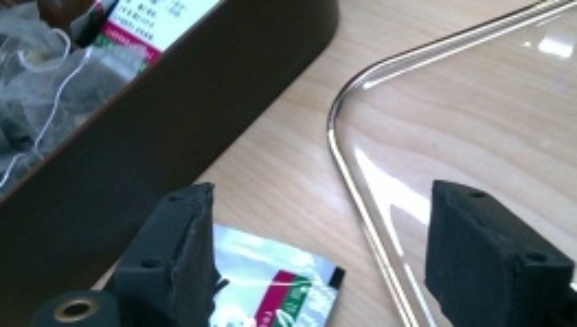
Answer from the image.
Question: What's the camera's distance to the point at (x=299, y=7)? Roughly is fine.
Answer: 21 centimeters

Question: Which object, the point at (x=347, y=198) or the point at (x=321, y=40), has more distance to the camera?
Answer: the point at (x=321, y=40)

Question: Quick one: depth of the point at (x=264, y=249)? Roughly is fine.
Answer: 19 centimeters

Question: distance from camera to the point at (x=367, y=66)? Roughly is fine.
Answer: 23 centimeters

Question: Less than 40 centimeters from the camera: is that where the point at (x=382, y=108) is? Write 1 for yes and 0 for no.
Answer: 1

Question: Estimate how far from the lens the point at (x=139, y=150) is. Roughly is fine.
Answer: 18 centimeters

